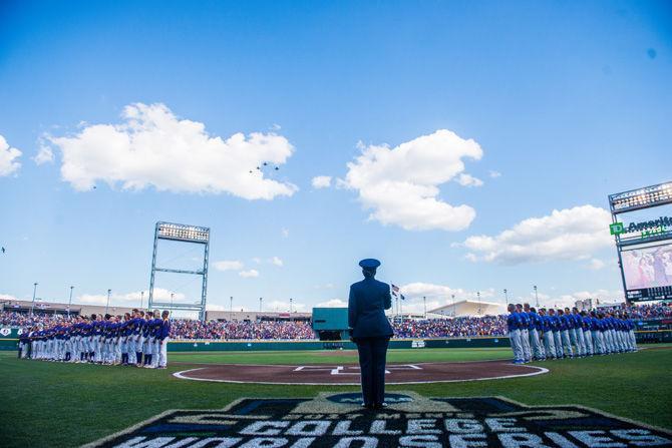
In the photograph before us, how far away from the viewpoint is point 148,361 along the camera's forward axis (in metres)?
16.5

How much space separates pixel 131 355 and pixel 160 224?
41759 millimetres

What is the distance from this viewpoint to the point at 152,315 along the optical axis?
16453mm

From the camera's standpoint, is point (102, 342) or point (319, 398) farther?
point (102, 342)

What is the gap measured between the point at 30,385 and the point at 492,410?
30.9 ft

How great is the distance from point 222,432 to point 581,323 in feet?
61.0

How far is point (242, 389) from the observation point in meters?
8.09

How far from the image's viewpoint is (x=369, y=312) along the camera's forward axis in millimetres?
6098

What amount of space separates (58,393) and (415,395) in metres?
6.46

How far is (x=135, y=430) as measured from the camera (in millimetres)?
4434

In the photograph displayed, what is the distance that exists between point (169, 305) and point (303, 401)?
49.3 meters

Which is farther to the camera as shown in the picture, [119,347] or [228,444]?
[119,347]

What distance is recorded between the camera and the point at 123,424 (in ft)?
15.9

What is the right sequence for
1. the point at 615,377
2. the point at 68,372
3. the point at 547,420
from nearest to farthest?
the point at 547,420 < the point at 615,377 < the point at 68,372

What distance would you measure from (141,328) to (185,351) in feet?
82.7

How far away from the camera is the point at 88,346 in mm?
19625

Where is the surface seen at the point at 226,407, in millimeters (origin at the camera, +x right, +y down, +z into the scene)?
(-1515, 2532, 5762)

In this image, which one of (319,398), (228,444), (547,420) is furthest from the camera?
(319,398)

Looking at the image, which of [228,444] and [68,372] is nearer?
[228,444]

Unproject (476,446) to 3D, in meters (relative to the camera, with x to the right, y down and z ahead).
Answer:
(1.22, 1.93, 3.63)

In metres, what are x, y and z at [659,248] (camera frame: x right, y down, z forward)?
(34.18, 2.54, 44.12)

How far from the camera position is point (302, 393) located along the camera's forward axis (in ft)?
24.1

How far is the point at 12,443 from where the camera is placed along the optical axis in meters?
4.02
